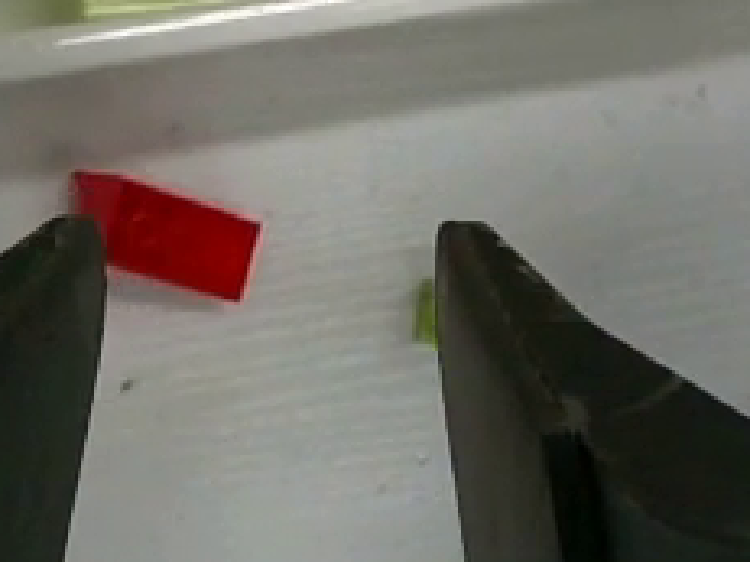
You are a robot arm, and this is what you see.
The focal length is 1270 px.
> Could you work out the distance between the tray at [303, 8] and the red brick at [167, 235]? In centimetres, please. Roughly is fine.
It's about 6 centimeters.
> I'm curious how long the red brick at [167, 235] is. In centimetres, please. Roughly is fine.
3 centimeters or so.
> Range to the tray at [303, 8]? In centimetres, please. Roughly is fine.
Approximately 19 centimeters.
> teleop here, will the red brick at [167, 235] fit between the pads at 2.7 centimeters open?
yep
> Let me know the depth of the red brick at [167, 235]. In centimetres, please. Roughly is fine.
It's roughly 23 centimeters from the lens.
